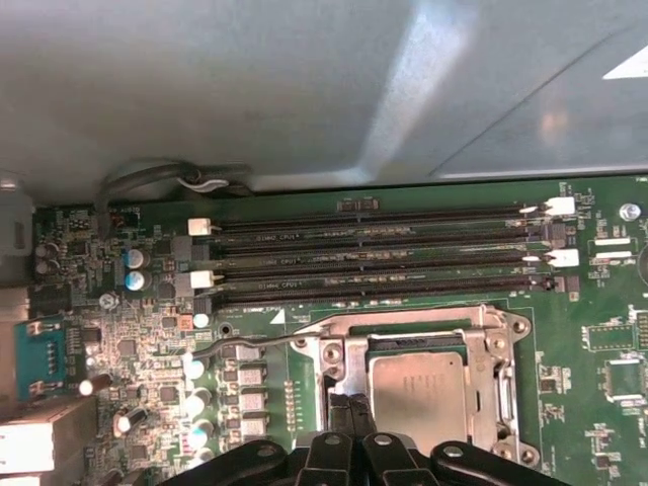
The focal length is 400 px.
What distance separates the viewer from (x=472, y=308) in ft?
0.557

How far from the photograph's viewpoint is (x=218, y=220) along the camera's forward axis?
0.172 metres

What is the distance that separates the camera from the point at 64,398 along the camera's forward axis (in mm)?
165

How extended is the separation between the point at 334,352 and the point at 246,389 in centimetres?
4.0

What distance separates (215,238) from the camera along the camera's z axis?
6.53 inches

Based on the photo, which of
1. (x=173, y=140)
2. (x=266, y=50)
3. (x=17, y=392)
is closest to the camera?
(x=266, y=50)

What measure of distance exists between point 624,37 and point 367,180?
0.363 feet

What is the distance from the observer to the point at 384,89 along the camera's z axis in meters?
0.085

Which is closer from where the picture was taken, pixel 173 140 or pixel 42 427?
pixel 173 140

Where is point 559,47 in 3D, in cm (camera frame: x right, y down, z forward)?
(3.7, -3.1, 6.1)

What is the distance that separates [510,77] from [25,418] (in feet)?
0.614

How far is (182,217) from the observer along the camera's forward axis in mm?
173

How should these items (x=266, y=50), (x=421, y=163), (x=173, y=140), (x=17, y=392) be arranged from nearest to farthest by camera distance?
(x=266, y=50) → (x=173, y=140) → (x=421, y=163) → (x=17, y=392)

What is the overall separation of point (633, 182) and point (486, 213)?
68 mm

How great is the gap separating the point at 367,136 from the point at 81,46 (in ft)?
0.243

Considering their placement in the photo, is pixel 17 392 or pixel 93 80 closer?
pixel 93 80

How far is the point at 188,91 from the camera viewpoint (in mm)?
80

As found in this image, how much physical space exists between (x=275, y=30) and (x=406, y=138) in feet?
0.180

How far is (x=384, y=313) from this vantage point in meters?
0.170

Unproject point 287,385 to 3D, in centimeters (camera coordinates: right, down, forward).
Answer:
(-1.6, 5.9, 17.1)

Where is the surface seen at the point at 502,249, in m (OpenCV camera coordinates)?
(0.076, 0.001, 0.170)

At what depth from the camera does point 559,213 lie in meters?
0.156

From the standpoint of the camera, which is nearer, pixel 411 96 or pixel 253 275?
pixel 411 96
